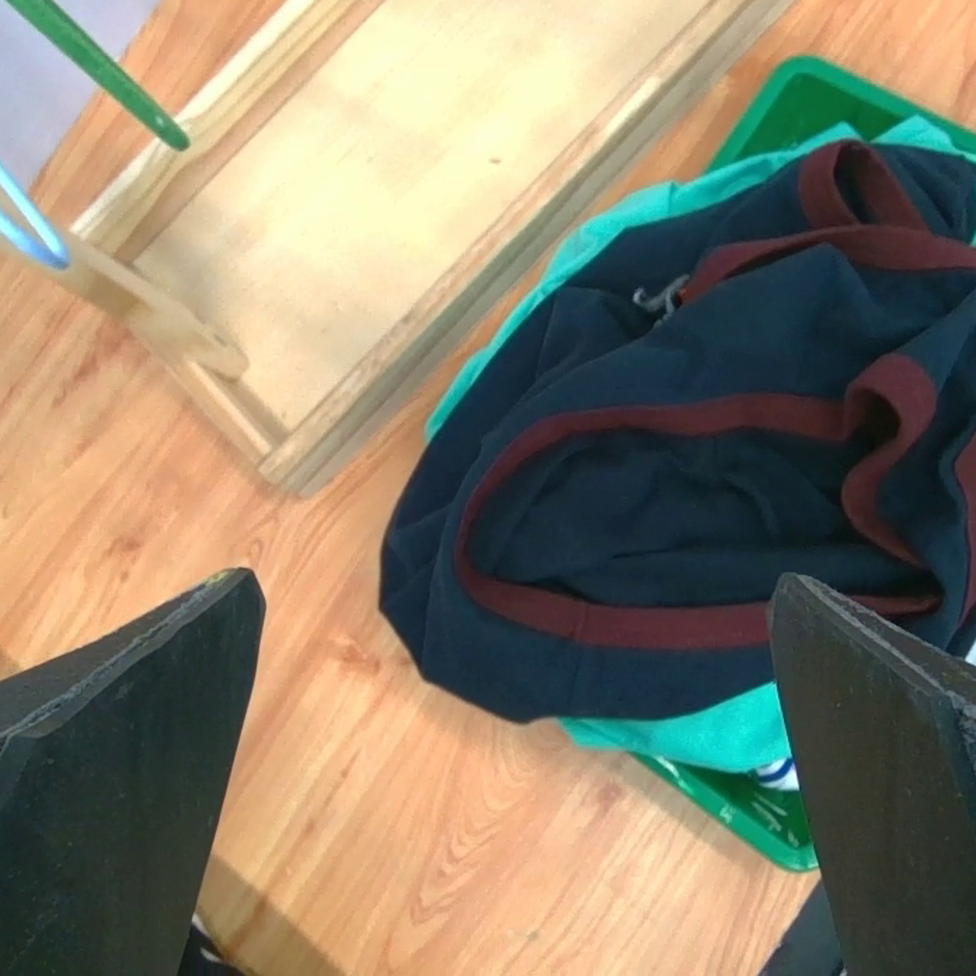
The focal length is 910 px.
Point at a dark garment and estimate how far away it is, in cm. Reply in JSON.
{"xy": [734, 441], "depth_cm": 38.2}
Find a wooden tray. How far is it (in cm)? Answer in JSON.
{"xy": [441, 101], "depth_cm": 61.1}
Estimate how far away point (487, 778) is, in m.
0.529
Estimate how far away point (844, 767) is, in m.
0.115
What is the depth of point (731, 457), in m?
0.382
